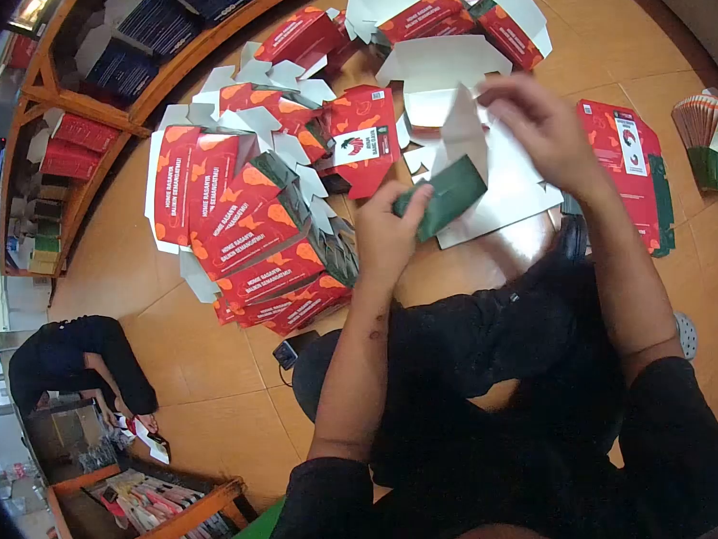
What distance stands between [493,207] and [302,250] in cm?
37.5

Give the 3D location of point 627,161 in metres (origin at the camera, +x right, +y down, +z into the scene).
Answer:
(0.593, -0.245, 0.415)

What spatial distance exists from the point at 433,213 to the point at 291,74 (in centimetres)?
40.9

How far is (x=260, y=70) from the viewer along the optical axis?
470 millimetres

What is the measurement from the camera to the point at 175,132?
1.033 feet

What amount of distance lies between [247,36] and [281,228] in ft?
3.41

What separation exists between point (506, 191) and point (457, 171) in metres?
0.26

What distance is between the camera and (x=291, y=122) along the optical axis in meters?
0.43

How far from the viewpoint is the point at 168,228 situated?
1.178ft

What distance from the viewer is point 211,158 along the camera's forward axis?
0.34 m

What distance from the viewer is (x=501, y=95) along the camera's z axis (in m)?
0.21

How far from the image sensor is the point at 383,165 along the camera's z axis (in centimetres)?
51.5

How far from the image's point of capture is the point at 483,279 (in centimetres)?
55.4

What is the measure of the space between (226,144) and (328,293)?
0.914 ft

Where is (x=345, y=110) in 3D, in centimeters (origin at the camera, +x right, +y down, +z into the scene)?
(-3.4, -32.8, 54.7)

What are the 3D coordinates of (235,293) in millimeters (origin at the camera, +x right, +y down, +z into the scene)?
(-192, 37, 427)

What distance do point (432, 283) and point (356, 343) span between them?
0.29 metres

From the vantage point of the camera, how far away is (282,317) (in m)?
0.49
